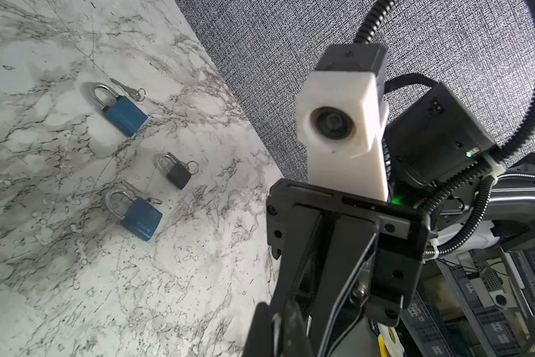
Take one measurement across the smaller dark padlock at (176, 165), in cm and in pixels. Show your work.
True size ≈ 4.9 cm
Opposite edges: (163, 155), (190, 177)
Size in pixels = √((190 - 163)² + (177 - 155)²) = 35 px
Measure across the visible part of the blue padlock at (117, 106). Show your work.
True size ≈ 3.8 cm
Opposite edges: (107, 118), (126, 97)
Size in pixels = √((126 - 107)² + (118 - 97)²) = 28 px
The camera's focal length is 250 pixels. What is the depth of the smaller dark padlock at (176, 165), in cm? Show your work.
Depth = focal length · true size / size in pixels = 250 · 4.9 / 35 = 35.0 cm
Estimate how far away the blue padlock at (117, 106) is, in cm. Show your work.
Depth = focal length · true size / size in pixels = 250 · 3.8 / 28 = 33.9 cm
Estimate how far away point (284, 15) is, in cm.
64.0
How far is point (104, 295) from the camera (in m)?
0.24
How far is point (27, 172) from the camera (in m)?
0.23
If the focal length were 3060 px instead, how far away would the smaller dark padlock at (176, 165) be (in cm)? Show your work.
Depth = focal length · true size / size in pixels = 3060 · 4.9 / 35 = 428.4 cm
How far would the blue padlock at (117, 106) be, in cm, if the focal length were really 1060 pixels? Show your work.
Depth = focal length · true size / size in pixels = 1060 · 3.8 / 28 = 143.9 cm
